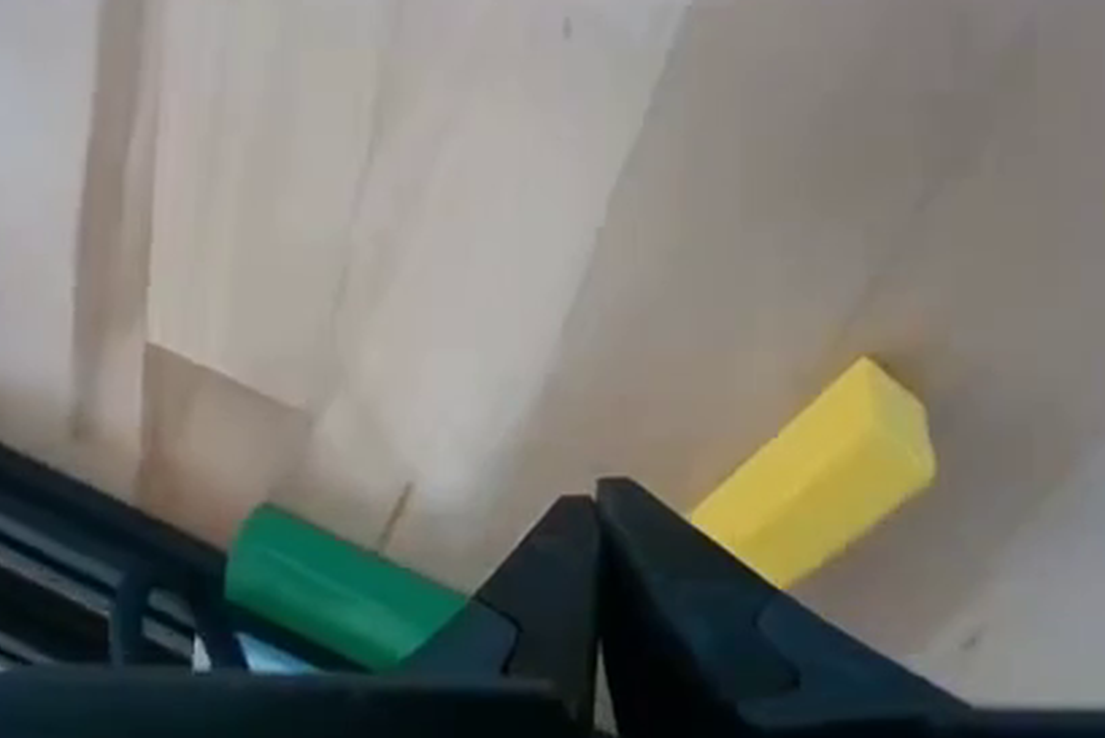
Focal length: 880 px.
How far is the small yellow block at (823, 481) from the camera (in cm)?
15.6
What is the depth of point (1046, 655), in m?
0.177
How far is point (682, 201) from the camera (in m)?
0.155
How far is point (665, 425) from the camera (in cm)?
17.9
